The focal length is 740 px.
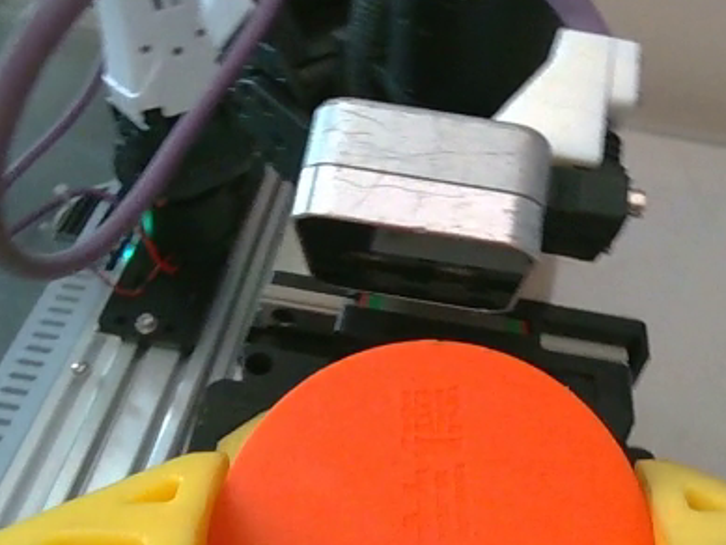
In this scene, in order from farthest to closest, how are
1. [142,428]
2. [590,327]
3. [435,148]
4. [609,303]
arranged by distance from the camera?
1. [609,303]
2. [142,428]
3. [590,327]
4. [435,148]

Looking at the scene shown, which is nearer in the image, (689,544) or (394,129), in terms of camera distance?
(689,544)

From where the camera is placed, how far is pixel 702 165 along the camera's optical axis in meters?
0.683

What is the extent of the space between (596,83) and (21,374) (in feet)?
1.531

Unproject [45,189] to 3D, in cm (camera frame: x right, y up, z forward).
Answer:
(-25.6, 6.8, 61.3)

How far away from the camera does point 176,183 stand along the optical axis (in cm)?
48.4

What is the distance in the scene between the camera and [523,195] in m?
0.117

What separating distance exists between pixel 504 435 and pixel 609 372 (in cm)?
9.9

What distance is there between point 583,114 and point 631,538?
3.27 inches

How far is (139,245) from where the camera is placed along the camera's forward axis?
1.860ft

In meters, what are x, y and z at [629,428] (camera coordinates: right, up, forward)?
(0.059, -0.035, 0.160)

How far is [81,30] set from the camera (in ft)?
2.479

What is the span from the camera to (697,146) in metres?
0.699

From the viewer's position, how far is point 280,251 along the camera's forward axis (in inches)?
22.97

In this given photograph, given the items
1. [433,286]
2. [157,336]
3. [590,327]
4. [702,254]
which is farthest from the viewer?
[702,254]

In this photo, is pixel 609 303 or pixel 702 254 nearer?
pixel 609 303

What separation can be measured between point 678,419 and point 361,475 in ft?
1.597

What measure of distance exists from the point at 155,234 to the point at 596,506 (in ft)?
1.689

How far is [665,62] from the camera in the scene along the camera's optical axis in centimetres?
72.7

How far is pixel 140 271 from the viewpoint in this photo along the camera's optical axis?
0.548 m

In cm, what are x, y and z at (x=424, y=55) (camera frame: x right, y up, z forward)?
(1.7, 6.1, 20.1)

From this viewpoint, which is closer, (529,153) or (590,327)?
(529,153)

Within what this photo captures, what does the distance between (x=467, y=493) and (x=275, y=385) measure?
0.312ft
